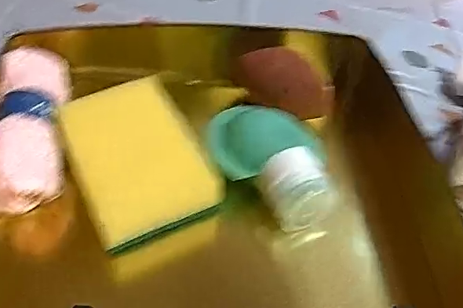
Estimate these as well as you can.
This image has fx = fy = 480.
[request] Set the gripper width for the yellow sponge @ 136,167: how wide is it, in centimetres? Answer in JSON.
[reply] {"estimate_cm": 7.5}
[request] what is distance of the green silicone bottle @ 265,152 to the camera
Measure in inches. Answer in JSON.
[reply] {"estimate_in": 10.9}
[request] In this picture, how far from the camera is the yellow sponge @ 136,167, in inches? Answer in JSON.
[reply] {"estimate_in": 10.4}
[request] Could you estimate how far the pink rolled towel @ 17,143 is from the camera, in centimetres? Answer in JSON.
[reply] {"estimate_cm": 25.8}
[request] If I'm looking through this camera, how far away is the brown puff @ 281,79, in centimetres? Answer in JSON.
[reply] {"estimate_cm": 32.5}
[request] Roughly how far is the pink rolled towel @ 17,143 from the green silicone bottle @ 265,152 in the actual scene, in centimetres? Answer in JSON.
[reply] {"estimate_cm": 14.5}
